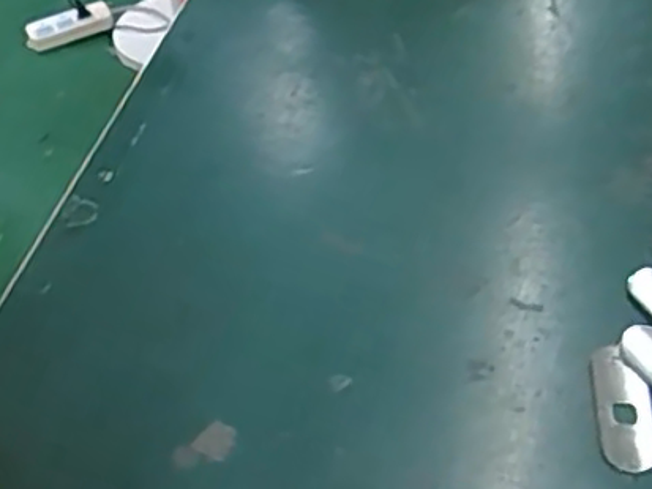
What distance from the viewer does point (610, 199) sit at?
376 millimetres

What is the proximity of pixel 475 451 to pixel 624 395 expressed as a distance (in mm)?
57

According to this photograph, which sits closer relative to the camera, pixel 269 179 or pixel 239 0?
pixel 269 179

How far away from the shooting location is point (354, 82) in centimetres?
44.8

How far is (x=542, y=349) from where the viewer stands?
32.3 centimetres

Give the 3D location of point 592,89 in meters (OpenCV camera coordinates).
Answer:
(0.128, -0.075, 0.425)

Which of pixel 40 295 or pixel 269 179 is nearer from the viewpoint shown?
pixel 40 295

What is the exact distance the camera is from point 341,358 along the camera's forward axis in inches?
12.92

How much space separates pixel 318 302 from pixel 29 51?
5.001 feet

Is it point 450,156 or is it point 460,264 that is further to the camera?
point 450,156

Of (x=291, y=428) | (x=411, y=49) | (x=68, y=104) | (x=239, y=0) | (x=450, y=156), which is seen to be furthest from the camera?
(x=68, y=104)

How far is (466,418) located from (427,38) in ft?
0.768

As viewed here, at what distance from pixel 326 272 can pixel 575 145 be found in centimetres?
12.9

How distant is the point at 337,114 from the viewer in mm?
435

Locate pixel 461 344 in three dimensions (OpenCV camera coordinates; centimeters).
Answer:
(5.0, 3.7, 32.7)

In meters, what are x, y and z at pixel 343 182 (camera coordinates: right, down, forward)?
(0.008, -0.028, 0.402)

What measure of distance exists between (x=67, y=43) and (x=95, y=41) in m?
0.062

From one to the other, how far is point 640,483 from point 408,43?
26.4 cm

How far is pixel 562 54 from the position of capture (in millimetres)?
451

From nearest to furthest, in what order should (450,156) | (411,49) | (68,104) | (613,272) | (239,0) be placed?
(613,272)
(450,156)
(411,49)
(239,0)
(68,104)

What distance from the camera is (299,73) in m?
0.463

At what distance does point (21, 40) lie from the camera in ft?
5.760

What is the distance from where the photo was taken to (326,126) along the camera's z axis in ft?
1.411
